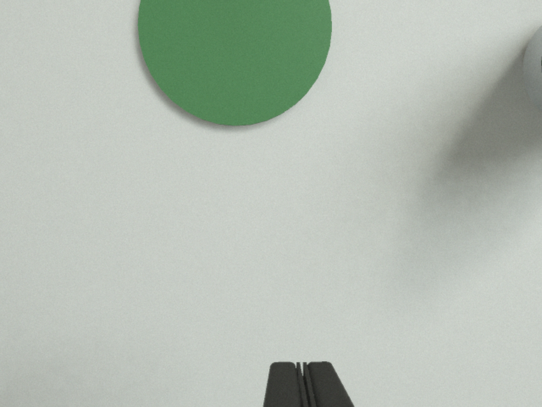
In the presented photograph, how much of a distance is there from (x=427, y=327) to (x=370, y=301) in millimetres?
33

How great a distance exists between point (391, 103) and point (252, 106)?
6.8 centimetres

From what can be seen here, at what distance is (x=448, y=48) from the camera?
0.215 metres

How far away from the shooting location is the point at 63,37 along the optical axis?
0.700 ft

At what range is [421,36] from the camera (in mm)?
214

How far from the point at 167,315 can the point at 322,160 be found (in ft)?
0.369

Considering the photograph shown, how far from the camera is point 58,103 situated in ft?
0.711

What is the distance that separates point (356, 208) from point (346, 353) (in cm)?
7.6

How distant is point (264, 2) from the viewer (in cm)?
20.8

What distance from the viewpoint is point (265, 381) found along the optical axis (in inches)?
9.15

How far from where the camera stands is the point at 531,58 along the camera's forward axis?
209mm

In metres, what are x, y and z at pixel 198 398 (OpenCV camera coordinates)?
(-0.038, 0.103, 0.233)

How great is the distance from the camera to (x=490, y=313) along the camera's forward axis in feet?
0.751

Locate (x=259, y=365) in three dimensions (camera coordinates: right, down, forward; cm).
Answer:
(-0.6, 8.5, 23.1)

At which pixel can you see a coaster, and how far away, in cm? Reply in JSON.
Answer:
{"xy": [235, 54], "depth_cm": 21.1}
